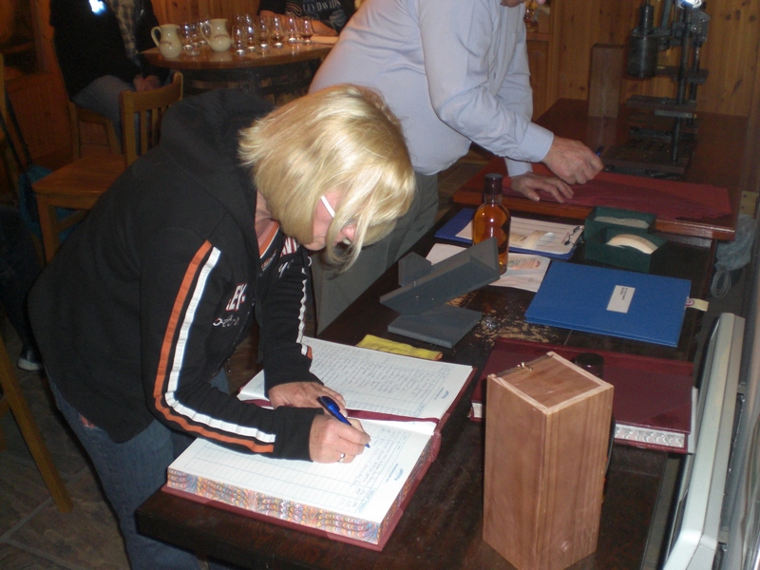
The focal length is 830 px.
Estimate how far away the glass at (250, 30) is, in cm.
340.0
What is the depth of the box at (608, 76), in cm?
300.9
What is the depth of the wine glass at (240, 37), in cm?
333.3
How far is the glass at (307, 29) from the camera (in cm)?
348.3
